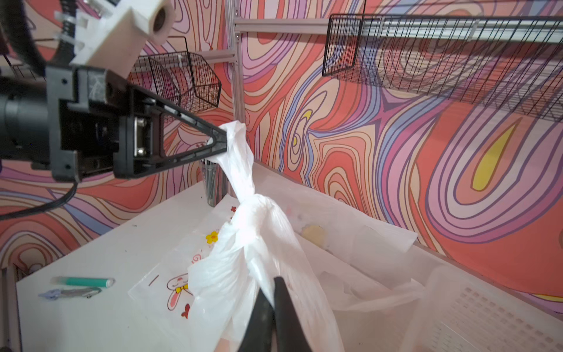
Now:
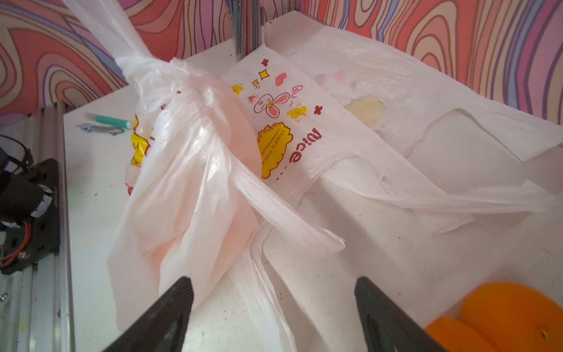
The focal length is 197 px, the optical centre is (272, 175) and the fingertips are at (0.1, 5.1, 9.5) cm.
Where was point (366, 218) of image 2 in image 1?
[339, 329]
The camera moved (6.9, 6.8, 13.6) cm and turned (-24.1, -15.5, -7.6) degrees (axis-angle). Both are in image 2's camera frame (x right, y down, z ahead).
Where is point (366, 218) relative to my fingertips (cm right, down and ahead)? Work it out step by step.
Same point in image 1: (339, 329)
Lens distortion: small, but non-square pixels can throw off triangulation
Estimated depth ~ 27.7 cm
Right of the camera ~ 13.3 cm
Down from the camera ~ 5.6 cm
From the fingertips = (right, down, depth) - fingertips = (13.3, 5.6, 27.7) - (0.1, 5.1, 9.5) = (13.2, 0.5, 18.2) cm
Between the fingers? no
